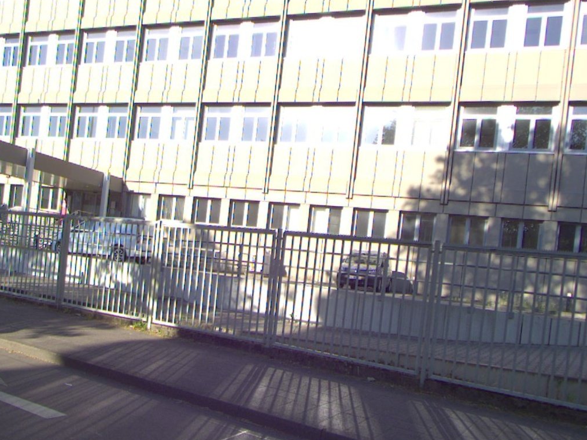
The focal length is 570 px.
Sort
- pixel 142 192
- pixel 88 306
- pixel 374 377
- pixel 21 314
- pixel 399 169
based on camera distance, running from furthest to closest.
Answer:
pixel 142 192 > pixel 399 169 > pixel 88 306 > pixel 21 314 > pixel 374 377

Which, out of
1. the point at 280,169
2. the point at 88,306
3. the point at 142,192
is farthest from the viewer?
the point at 142,192

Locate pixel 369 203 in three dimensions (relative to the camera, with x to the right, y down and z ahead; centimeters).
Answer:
(380, -76, 2974)

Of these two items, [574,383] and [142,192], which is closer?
[574,383]

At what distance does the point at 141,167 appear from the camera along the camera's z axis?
34.5 m

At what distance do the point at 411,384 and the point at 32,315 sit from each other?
7.14 metres

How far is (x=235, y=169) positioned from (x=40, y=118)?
15.0 metres

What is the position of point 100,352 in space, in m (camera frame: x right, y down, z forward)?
(-2.75, 1.82, 7.83)

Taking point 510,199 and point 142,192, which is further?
point 142,192

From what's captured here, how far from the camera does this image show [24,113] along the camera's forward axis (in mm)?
38114

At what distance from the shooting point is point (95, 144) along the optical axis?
35.7 metres

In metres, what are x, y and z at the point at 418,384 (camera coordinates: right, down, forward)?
(1.70, 2.15, 7.77)

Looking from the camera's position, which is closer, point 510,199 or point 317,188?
point 510,199

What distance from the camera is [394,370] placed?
26.3 feet

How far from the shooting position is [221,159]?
107 ft

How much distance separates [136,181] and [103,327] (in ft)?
83.0

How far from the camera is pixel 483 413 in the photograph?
23.0 feet

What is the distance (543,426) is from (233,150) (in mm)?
27376

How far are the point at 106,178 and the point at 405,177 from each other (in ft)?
54.9

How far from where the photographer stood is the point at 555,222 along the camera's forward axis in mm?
27017

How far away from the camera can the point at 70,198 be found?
116 feet

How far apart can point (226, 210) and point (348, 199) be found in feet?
22.9

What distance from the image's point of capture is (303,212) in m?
30.8
